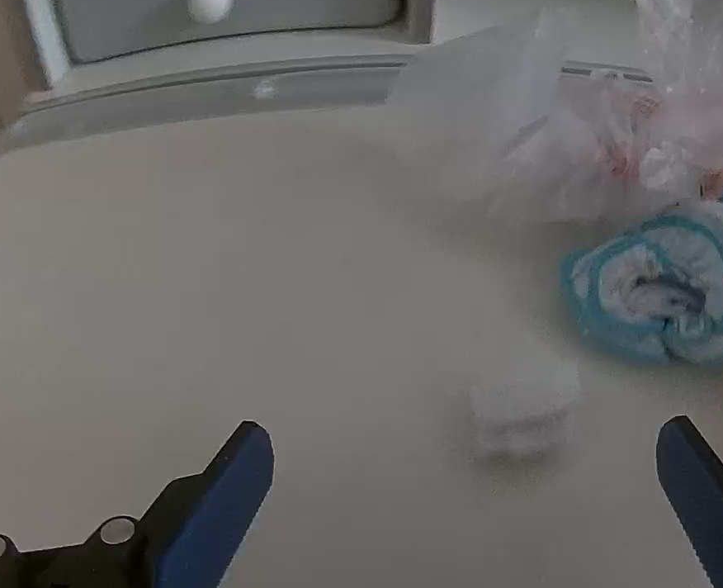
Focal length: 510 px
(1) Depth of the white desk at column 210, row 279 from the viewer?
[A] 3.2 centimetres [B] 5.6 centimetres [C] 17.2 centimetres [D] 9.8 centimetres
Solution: [C]
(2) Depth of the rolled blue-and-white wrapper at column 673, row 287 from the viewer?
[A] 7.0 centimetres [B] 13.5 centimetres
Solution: [B]
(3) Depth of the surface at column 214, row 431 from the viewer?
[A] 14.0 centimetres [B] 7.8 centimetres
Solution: [A]
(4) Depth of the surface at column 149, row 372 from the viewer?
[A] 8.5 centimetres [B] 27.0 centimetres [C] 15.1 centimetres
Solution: [C]
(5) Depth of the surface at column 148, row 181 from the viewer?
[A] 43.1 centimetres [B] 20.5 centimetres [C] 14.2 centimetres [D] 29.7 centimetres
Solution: [B]
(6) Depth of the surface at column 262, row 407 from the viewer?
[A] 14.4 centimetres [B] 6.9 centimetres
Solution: [A]
